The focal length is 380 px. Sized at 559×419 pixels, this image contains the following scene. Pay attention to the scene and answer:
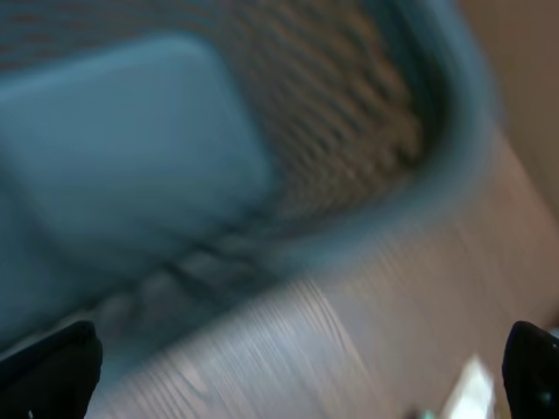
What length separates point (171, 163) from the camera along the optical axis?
399 millimetres

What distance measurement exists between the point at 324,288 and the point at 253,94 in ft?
0.77

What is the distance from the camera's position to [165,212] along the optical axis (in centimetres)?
38.9

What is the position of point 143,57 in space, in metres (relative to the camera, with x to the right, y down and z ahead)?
(-0.145, -0.163, 0.405)

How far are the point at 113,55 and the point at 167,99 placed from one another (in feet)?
0.22

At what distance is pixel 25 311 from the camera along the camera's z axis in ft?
1.11

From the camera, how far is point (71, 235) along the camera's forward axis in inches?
14.18

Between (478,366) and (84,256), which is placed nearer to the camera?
(84,256)

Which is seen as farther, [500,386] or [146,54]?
[500,386]

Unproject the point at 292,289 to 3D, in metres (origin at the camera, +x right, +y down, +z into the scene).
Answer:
(0.016, 0.092, 0.437)

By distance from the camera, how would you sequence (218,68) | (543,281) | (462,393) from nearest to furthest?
(218,68) → (462,393) → (543,281)

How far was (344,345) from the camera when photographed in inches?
17.43

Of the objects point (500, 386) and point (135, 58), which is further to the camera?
point (500, 386)

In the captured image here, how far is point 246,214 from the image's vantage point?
41.1cm

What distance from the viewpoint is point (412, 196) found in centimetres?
18.0

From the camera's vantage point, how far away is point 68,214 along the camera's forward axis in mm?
362

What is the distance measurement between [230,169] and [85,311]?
7.81 inches

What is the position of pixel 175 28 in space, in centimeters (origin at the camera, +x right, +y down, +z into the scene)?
(-11.0, -19.2, 40.1)

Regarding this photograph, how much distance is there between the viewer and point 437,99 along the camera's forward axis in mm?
207

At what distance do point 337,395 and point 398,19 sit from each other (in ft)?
1.27

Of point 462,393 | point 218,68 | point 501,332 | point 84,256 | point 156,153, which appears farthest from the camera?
point 501,332

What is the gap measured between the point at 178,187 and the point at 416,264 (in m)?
0.31

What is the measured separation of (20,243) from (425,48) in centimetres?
36.7
